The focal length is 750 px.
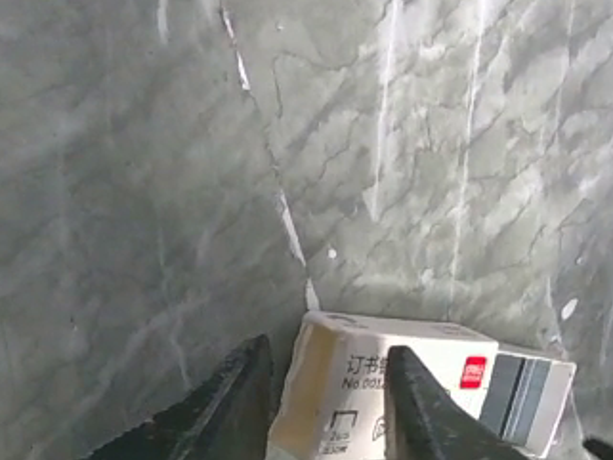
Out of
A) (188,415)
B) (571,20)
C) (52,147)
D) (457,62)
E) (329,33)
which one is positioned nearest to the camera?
(188,415)

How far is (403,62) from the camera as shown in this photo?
6.75 inches

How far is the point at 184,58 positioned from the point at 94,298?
0.047 m

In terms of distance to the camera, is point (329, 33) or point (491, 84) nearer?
point (329, 33)

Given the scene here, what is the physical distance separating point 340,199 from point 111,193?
52 mm

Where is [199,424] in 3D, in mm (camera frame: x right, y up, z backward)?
(-14, -26, -99)

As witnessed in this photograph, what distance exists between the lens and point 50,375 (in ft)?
0.452

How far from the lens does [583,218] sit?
0.729ft

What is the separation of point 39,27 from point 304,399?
8.9 cm

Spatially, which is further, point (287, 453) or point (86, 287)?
point (287, 453)

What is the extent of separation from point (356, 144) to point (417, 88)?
0.022 meters

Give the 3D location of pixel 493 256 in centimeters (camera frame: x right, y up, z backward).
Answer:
(5.1, -0.7, -20.1)

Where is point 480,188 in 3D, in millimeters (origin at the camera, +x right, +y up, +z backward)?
(45, 11, -193)

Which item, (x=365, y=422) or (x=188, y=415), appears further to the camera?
(x=365, y=422)

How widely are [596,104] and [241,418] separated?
0.155m

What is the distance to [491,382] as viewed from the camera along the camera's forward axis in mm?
197

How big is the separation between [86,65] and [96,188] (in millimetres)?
21

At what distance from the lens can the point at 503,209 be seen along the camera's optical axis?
200 mm

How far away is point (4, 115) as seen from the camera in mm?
126

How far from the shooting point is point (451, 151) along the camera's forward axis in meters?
0.185

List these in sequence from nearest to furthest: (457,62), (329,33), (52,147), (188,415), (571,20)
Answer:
1. (188,415)
2. (52,147)
3. (329,33)
4. (457,62)
5. (571,20)

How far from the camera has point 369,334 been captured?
16.1 cm

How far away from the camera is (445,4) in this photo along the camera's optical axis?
175 millimetres
